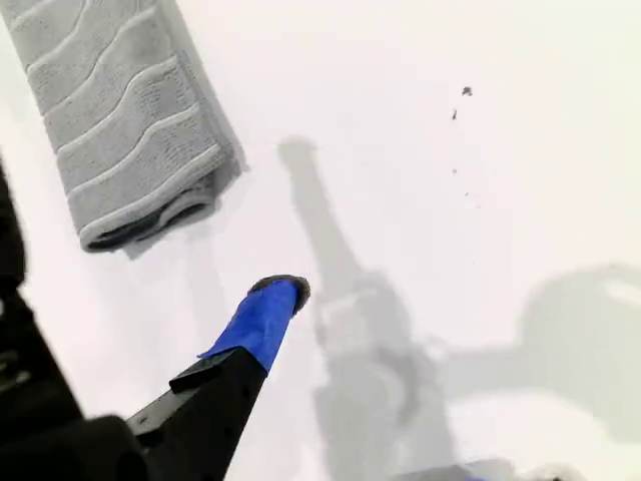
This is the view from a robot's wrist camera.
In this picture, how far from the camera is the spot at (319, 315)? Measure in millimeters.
Roughly 213 mm from the viewpoint.
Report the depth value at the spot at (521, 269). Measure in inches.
That's 6.6 in.
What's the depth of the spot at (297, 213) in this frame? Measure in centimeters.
I'd estimate 21.2 cm.
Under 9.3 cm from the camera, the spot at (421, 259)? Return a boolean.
false
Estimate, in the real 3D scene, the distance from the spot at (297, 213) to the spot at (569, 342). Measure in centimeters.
Roughly 12.2 cm.
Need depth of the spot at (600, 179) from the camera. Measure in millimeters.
The camera is 151 mm from the spot at (600, 179).
